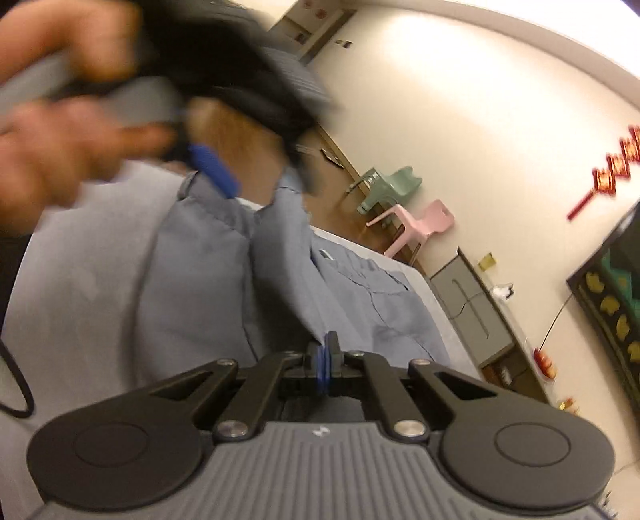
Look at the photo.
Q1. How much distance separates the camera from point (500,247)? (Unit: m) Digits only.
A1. 1.90

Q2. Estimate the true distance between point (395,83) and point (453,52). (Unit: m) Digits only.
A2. 0.80

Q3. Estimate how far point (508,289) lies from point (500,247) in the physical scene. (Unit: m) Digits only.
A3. 0.37

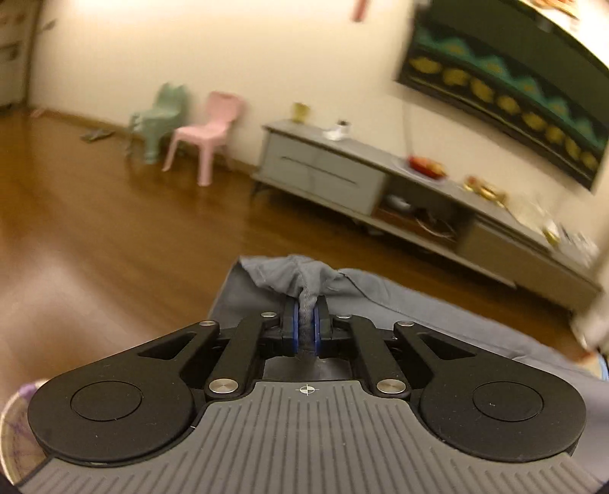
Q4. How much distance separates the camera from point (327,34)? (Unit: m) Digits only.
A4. 1.46

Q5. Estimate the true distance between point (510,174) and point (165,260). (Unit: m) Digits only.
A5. 2.00

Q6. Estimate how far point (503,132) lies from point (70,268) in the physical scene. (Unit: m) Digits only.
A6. 2.31

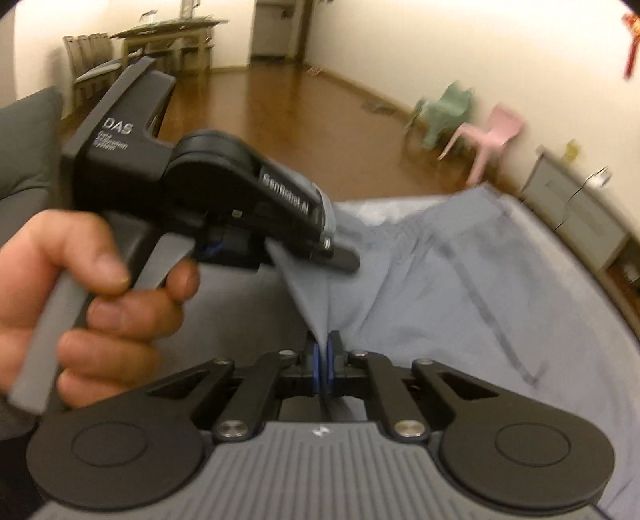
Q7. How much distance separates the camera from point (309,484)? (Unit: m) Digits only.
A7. 0.05

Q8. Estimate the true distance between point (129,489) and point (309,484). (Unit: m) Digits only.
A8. 0.04

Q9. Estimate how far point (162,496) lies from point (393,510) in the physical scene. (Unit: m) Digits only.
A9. 0.04

